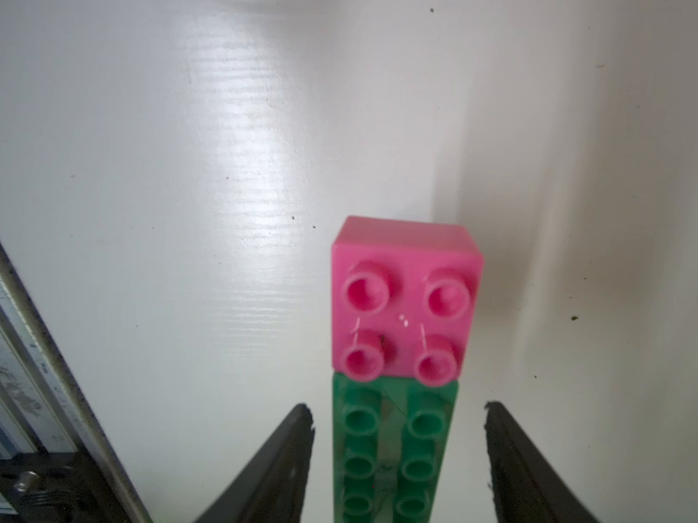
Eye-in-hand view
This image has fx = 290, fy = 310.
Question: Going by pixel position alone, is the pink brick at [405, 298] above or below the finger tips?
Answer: above

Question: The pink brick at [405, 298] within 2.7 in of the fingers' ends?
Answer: yes

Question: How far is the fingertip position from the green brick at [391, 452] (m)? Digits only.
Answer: 0.007

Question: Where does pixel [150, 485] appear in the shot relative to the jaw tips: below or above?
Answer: below

